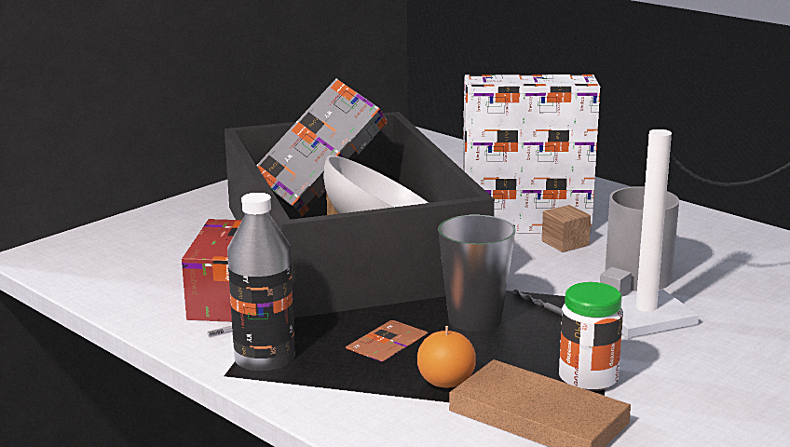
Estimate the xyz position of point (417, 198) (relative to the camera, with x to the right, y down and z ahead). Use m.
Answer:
(0.031, -0.033, 1.614)

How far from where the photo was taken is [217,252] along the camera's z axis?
139.1 centimetres

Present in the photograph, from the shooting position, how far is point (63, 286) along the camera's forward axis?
1.50 meters

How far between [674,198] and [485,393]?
1.392 ft

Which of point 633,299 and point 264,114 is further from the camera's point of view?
point 264,114

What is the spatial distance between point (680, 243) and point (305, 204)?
0.51 metres

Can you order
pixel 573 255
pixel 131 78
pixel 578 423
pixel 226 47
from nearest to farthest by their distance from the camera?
pixel 578 423 → pixel 573 255 → pixel 131 78 → pixel 226 47

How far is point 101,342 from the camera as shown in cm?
140.1

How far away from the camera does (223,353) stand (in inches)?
52.39

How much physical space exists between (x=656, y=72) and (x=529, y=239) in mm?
3605

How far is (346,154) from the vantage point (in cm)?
162.0

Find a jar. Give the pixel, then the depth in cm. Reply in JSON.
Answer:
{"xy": [591, 336], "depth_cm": 121.6}

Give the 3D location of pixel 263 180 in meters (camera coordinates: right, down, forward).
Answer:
(-0.165, -0.054, 1.499)

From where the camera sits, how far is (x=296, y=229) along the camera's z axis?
4.493 feet

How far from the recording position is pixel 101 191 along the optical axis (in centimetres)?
169.0

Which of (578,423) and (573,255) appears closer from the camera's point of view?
(578,423)

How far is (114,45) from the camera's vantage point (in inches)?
64.72

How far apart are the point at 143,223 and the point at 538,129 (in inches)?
22.41
